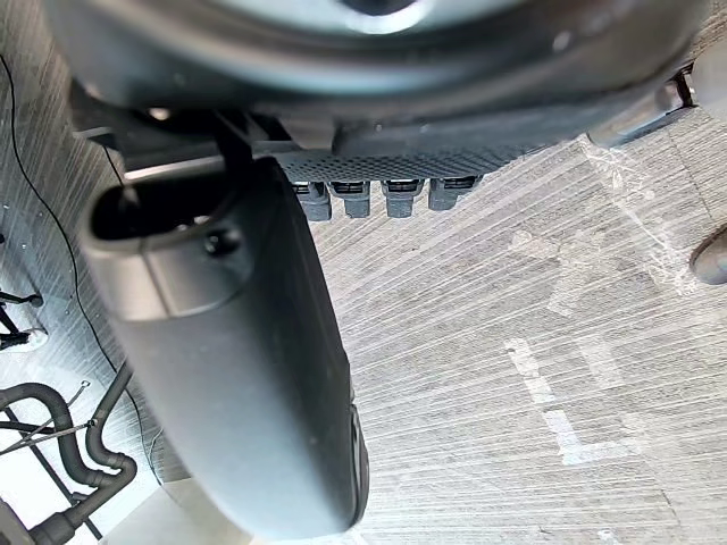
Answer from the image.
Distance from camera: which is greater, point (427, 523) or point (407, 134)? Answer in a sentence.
It would be point (427, 523).

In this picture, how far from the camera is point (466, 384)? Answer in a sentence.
The depth is 79.9 cm.

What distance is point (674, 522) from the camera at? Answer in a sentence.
I'd say 68.4 cm.

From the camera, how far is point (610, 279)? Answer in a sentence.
The depth is 57.7 cm.

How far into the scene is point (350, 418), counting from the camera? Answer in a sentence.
The depth is 8.8 cm.

